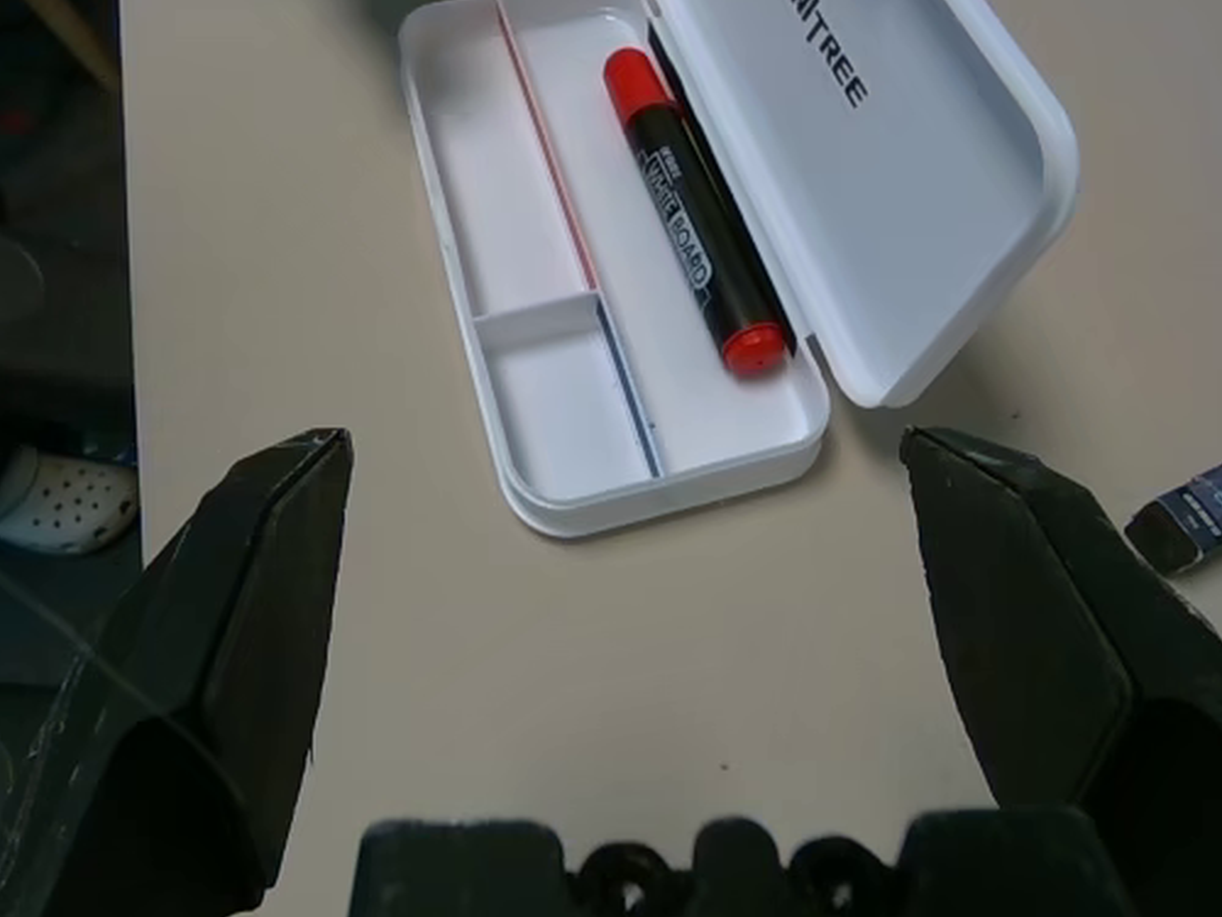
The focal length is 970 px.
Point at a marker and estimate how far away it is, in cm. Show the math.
Position in the image: (695, 228)
Opposite edges: (662, 224), (723, 198)
Size in pixels = √((723 − 662)² + (224 − 198)²) = 66 px
Physical size ≈ 1.8 cm
Depth = focal length × physical size ÷ size in pixels = 970 × 1.8 ÷ 66 = 26.5 cm
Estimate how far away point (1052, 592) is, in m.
0.087
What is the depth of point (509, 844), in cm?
6.2
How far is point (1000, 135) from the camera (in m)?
0.192
